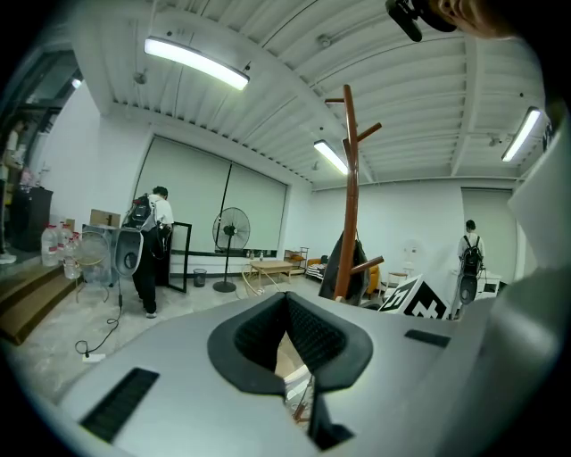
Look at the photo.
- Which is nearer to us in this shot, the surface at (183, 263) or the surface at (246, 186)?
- The surface at (183, 263).
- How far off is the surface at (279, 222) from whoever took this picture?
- 4.69 meters.
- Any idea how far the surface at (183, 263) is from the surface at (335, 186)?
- 4.88 meters.
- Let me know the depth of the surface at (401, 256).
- 2.86 meters.
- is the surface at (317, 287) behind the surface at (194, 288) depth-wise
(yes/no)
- Yes.
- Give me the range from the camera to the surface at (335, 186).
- 4.56 meters.
